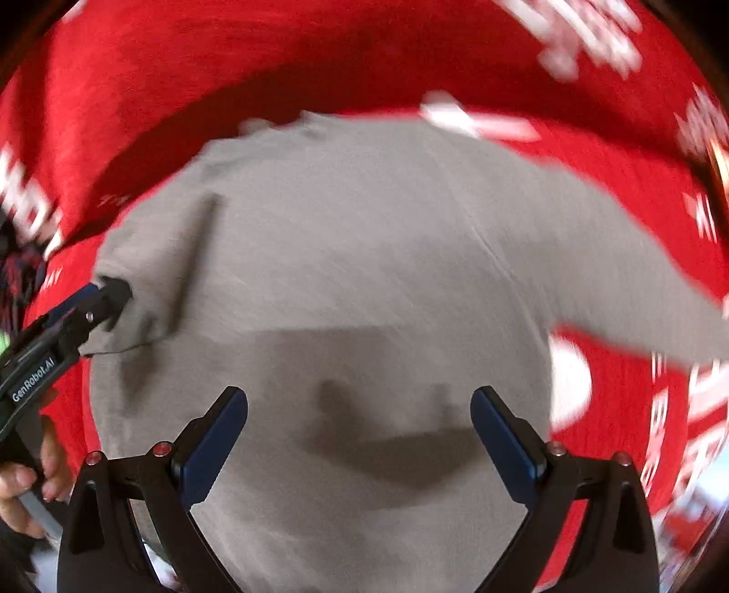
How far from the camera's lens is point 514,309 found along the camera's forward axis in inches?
6.26

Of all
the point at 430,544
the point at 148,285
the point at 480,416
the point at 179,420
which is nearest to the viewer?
the point at 480,416

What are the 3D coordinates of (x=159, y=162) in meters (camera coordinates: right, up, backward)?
(-0.253, 0.190, -0.253)

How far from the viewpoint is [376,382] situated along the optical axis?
16.3 centimetres

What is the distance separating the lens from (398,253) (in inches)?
7.11

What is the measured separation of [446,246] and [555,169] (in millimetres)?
144

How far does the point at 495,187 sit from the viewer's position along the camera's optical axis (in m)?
0.182

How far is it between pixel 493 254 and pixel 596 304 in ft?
0.309

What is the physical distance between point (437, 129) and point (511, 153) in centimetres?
7.0

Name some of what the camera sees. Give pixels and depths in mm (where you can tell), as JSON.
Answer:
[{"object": "red cover", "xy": [192, 69]}, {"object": "small gray shirt", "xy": [346, 256], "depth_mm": 186}]

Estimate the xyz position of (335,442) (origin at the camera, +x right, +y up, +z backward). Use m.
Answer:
(-0.014, -0.079, -0.158)

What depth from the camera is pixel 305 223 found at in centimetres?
19.8

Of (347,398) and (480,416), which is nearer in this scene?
(480,416)

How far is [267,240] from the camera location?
0.200 meters

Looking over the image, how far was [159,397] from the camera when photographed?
0.597 feet

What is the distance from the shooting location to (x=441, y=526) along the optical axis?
13.5 centimetres

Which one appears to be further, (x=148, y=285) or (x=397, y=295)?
(x=148, y=285)

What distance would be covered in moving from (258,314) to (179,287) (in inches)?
3.47
